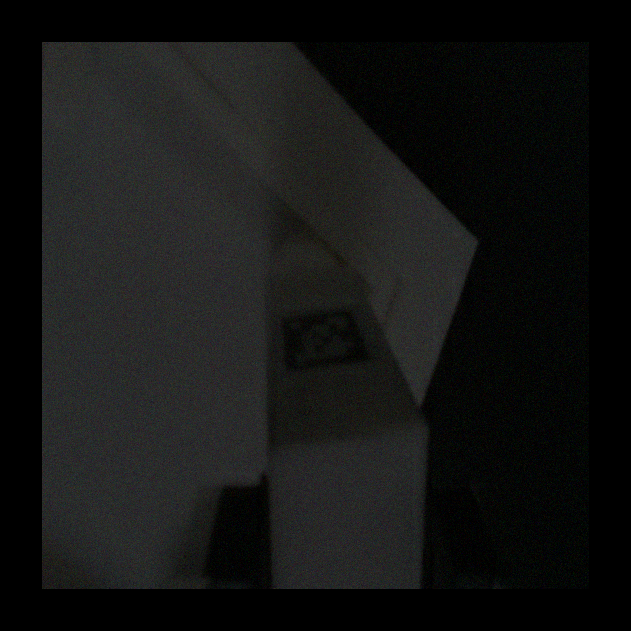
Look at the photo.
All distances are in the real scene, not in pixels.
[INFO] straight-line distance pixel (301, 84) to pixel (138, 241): 3.2 inches
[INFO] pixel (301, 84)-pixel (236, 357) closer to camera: pixel (301, 84)
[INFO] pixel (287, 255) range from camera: 6.2 inches
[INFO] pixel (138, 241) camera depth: 6.4 inches
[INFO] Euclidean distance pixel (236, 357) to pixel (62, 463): 3.3 inches
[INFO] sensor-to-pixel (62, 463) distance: 6.9 inches
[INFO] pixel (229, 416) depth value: 6.9 inches
